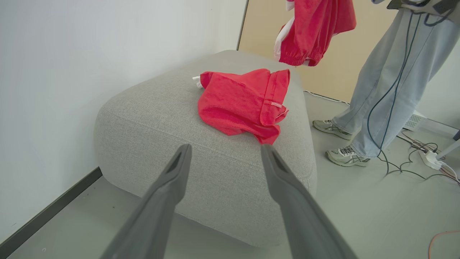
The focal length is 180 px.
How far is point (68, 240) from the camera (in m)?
0.419
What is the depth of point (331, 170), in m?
0.865
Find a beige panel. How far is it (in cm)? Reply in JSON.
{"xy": [334, 72], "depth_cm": 156.8}
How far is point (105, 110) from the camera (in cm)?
39.5
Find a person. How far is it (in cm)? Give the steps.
Location: (387, 72)
Opposite edges: (365, 61), (421, 97)
Span in pixels = sqrt((421 - 365)^2 + (97 - 61)^2) = 67 px
Actual span: about 30.1 cm
Depth = focal length * actual span / span in pixels = 180 * 30.1 / 67 = 80.9 cm
